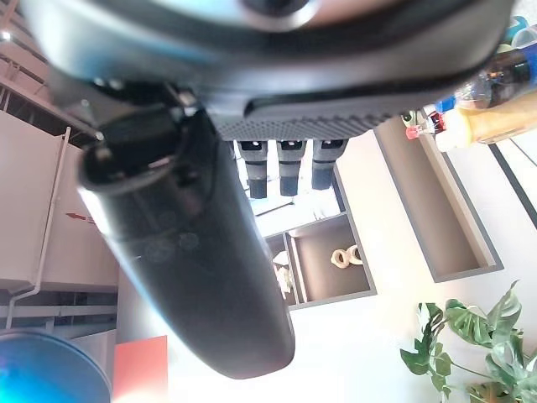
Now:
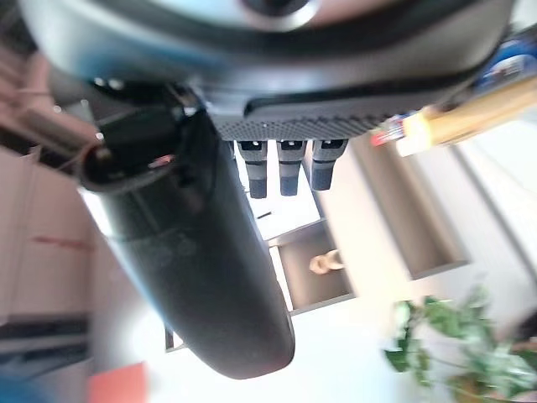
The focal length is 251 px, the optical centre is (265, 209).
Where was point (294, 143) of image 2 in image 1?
on the gripper
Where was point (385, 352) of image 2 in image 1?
[404, 352]
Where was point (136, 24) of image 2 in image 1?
on the gripper
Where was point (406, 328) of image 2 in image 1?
[427, 331]
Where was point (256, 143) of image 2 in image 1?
on the gripper
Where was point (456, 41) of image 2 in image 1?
on the gripper
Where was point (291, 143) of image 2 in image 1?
on the gripper
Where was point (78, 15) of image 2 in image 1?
on the gripper
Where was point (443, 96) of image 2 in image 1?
on the gripper
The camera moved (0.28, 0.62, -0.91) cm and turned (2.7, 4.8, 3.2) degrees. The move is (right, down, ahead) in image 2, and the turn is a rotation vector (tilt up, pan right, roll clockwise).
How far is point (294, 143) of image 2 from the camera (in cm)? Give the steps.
In image 1: it moves with the camera, so can't triangulate
Depth ≈ 15.4 cm
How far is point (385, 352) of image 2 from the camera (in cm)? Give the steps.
In image 1: (404, 352)
Lens distortion: small
Without the rotation = (404, 352) rotated by (-2.7, -4.8, -3.2) degrees = (389, 354)
Shift in x = 389 − 385 = 4 px, too small to triangulate
Depth ≈ 88.6 cm
